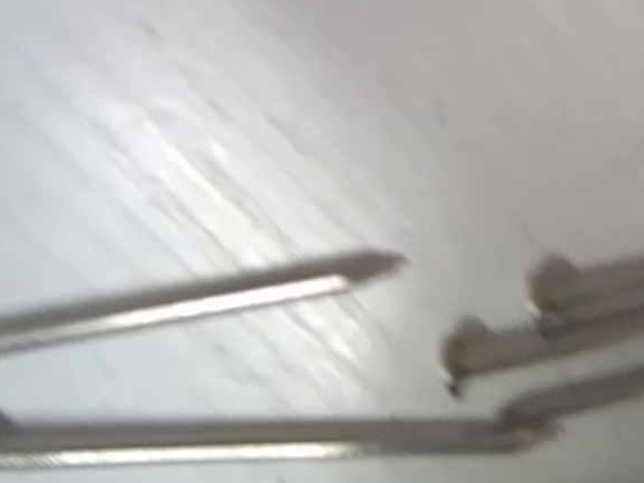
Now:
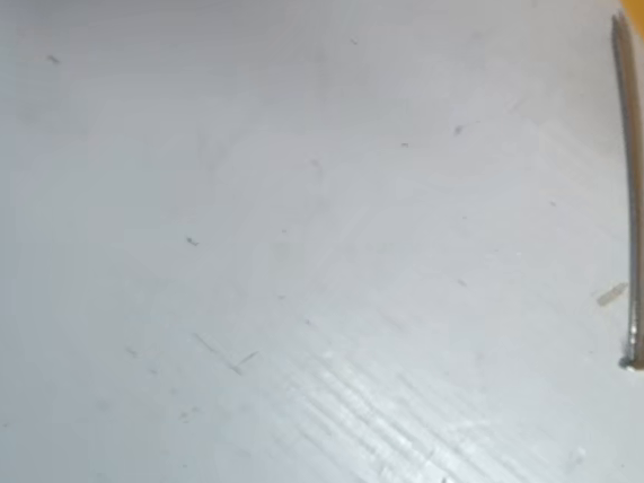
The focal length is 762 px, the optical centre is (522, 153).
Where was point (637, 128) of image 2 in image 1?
out of view
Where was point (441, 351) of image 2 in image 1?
out of view
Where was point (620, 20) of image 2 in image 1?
out of view
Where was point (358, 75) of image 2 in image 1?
out of view
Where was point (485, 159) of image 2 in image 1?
out of view
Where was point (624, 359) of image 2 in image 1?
out of view
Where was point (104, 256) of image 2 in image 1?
out of view
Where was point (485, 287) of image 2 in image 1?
out of view
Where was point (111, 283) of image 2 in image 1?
out of view
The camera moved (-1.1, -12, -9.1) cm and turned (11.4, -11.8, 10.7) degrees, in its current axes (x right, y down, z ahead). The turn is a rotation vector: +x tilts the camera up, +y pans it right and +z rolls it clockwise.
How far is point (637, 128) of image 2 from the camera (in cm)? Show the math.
Match in image 1: out of view, so can't triangulate
Estimated depth ≈ 17.1 cm
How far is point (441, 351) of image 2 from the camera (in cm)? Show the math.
Match in image 1: out of view, so can't triangulate
Estimated depth ≈ 18.2 cm
